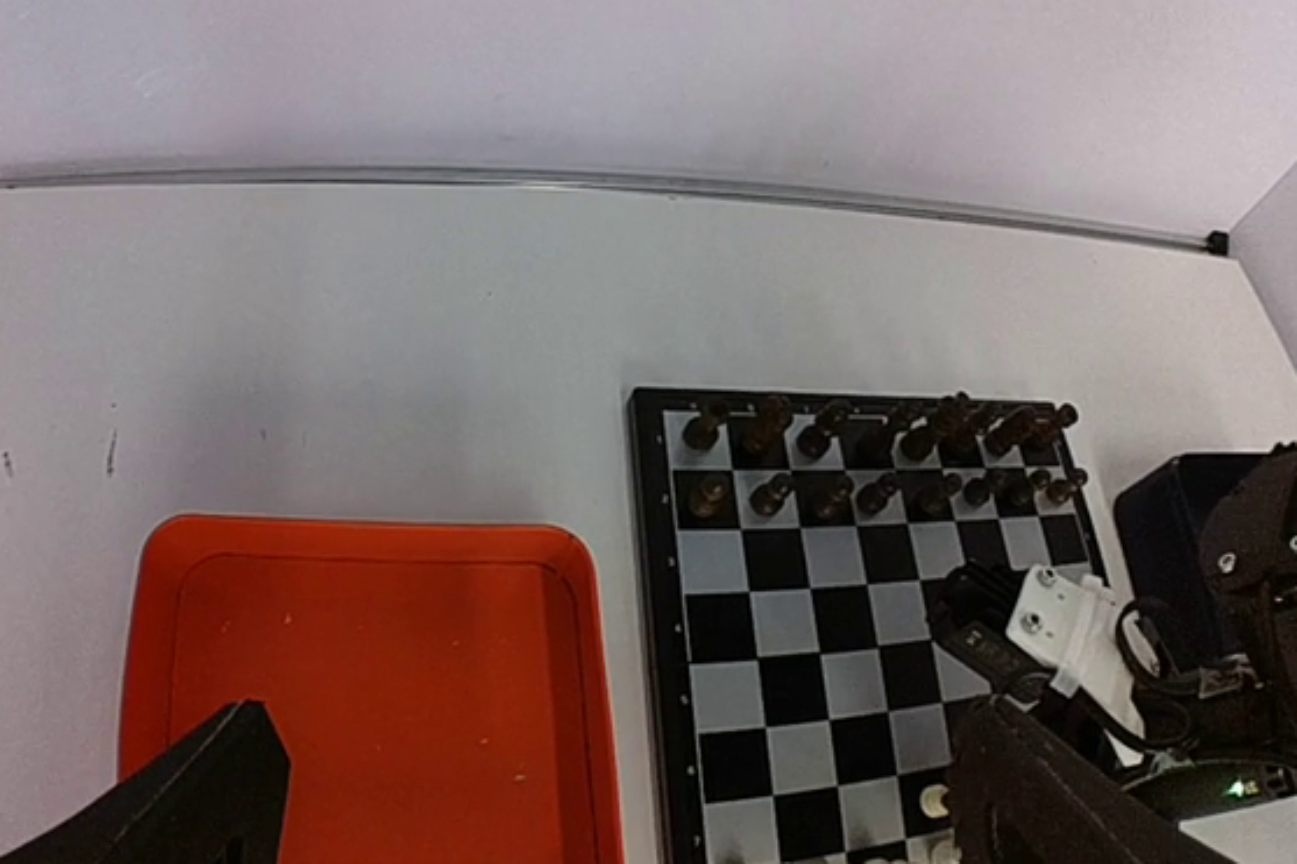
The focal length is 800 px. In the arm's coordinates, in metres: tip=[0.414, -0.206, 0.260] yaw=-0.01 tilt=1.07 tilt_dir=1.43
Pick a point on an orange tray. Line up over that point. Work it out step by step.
Orange tray: at (422, 662)
Going straight down, the gripper lands at: (475, 813)
Gap right in the image ~ -0.027 m
Gap up in the image ~ 0.066 m
Image right, in the arm's axes = (cos(yaw), sin(yaw)) = (cos(-0.01), sin(-0.01)) = (1.000, -0.010)
Image up, in the arm's axes = (-sin(yaw), cos(yaw)) = (0.010, 1.000)
Move = gap right * image right + gap up * image up = -0.027 * (1.000, -0.010) + 0.066 * (0.010, 1.000) = (-0.026, 0.066) m
Target = tip + move = (0.414, -0.206) + (-0.026, 0.066) = (0.388, -0.140) m
Length of the move = sqrt((-0.026)**2 + 0.066**2) = 0.071 m
Lined up before moving (within 0.02 m)? 0.071 >= 0.02, so no
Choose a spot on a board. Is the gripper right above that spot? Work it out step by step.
Board: at (806, 692)
Going straight down, the gripper lands at: (475, 813)
Gap right in the image ~ 0.145 m
Gap up in the image ~ 0.056 m
Image right, in the arm's axes = (cos(yaw), sin(yaw)) = (cos(-0.01), sin(-0.01)) = (1.000, -0.010)
Image up, in the arm's axes = (-sin(yaw), cos(yaw)) = (0.010, 1.000)
Move = gap right * image right + gap up * image up = 0.145 * (1.000, -0.010) + 0.056 * (0.010, 1.000) = (0.146, 0.055) m
Target = tip + move = (0.414, -0.206) + (0.146, 0.055) = (0.560, -0.151) m
Length of the move = sqrt(0.146**2 + 0.055**2) = 0.156 m
Lined up (within 0.02 m)? 0.156 >= 0.02, so no
